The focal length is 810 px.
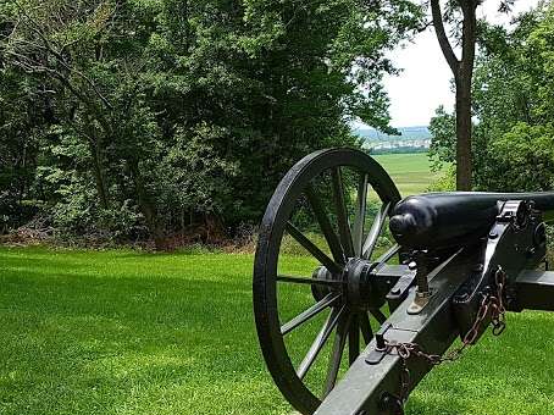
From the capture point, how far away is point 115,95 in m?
21.1

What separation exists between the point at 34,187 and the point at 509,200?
852 inches

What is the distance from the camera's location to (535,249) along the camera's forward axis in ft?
12.9

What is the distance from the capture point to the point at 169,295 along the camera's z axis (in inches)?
412

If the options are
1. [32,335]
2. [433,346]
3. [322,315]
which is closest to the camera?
[433,346]

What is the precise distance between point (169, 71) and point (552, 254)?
11073 millimetres

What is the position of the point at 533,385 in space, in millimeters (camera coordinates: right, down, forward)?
(1931, 1337, 6010)

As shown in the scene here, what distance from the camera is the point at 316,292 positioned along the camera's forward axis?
445 centimetres

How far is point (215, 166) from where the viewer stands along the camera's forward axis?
2092cm

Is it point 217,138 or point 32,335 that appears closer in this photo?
point 32,335

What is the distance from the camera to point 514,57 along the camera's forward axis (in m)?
21.3

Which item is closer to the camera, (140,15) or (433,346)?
(433,346)

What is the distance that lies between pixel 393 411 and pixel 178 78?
60.6 feet

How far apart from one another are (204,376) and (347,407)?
3236mm

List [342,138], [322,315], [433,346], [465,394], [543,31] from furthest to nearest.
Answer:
[342,138], [543,31], [322,315], [465,394], [433,346]

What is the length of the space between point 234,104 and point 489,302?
19090mm

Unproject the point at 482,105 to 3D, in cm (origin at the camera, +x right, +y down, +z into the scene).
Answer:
(824, -407, 3245)

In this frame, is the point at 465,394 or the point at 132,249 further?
the point at 132,249

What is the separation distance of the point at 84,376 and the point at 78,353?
82cm

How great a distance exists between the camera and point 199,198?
2076 centimetres

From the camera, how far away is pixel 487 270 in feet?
11.7

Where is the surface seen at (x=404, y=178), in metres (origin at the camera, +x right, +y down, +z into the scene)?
(6.26, -1.39, 39.68)

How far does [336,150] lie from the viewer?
14.1ft
